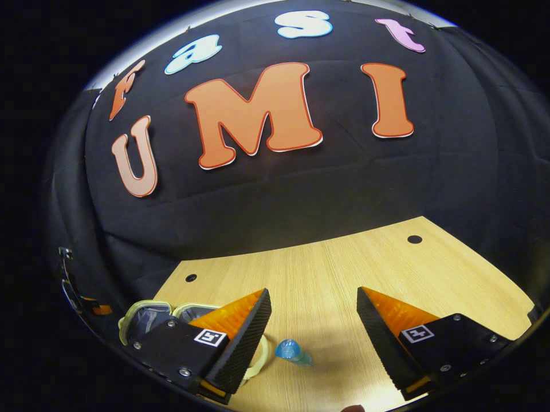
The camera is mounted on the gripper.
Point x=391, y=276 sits 38.2 cm from the camera.
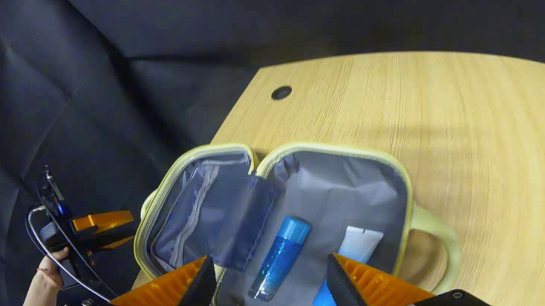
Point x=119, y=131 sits 67.2 cm from the camera.
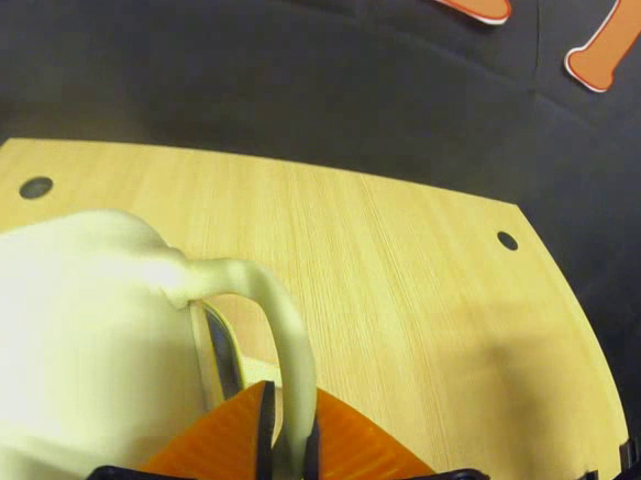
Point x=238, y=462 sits 8.0 cm from the camera.
